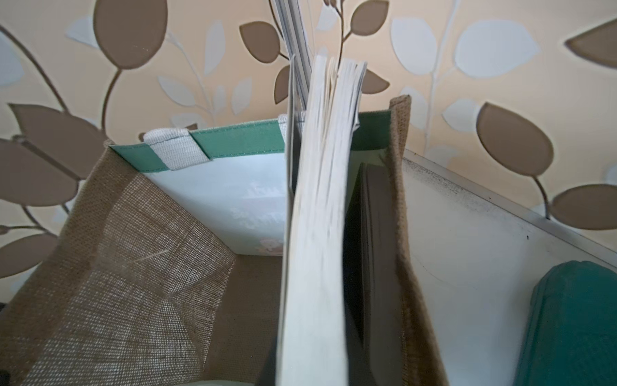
Of the surface at (80, 78) and the surface at (551, 324), the one sitting further away is the surface at (80, 78).
The distance from the camera to the surface at (61, 101) comes out to thirty-three centimetres.
Comparing how far the surface at (172, 251) and the surface at (228, 74) are from the camera, the nearer is the surface at (172, 251).
The surface at (546, 87) lies at roughly twenty-four centimetres from the camera.
The z-distance from the camera to the surface at (241, 67) is forty-eight centimetres.
